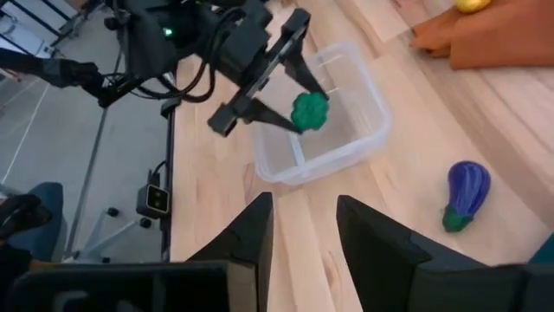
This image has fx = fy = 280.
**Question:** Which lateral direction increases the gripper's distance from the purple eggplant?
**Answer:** Left

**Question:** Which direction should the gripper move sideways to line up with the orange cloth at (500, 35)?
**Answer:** Right

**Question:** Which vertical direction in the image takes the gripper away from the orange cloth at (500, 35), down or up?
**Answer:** Down

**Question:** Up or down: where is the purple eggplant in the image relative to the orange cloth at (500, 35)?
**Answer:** Down

